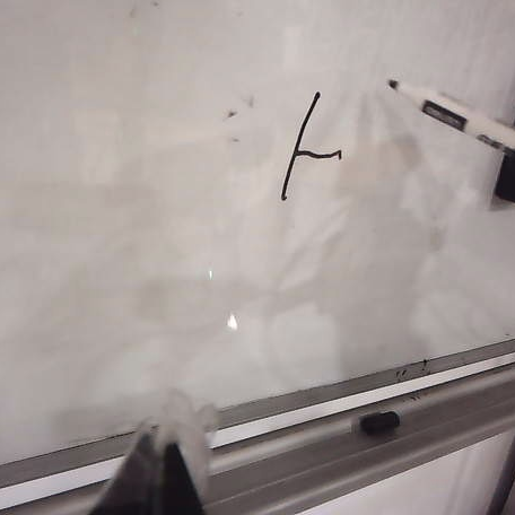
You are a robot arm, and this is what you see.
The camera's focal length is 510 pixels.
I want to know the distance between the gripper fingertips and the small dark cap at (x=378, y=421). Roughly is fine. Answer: 430 millimetres.
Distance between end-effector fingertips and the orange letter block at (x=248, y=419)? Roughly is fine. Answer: Not in view.
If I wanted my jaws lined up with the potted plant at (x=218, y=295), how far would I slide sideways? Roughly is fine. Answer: No potted plant in view.
